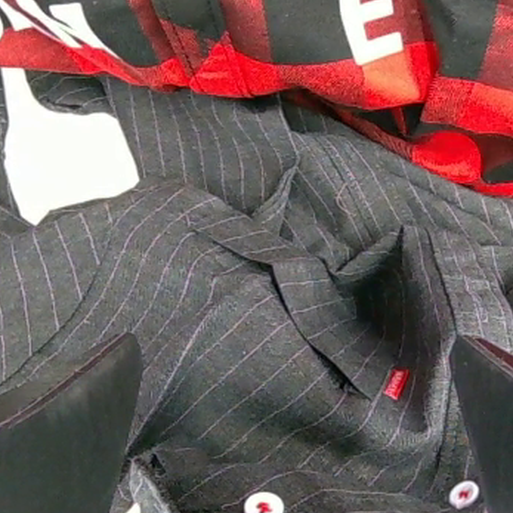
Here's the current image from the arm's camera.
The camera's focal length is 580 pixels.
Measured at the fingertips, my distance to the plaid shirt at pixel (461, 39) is 15.5 cm.
